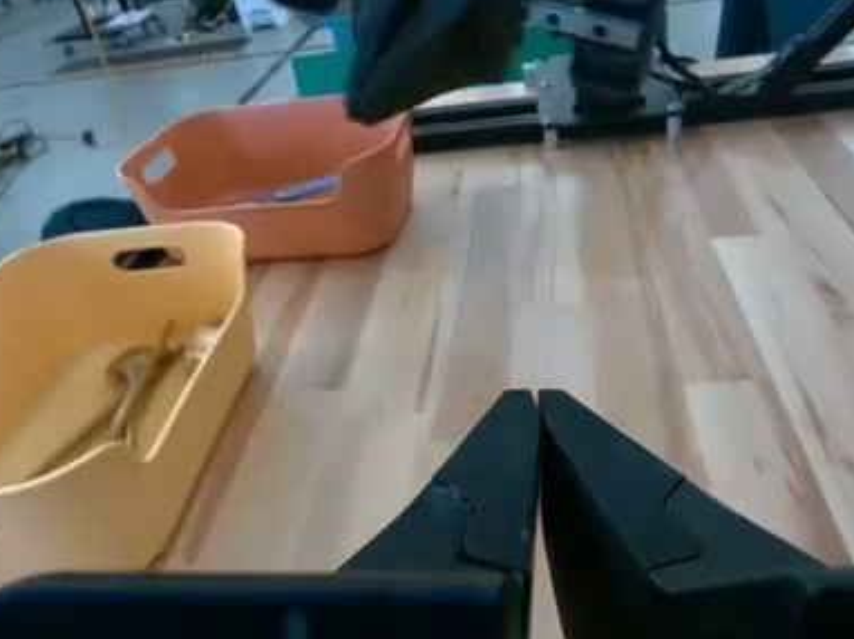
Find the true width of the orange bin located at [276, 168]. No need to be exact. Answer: 204 mm
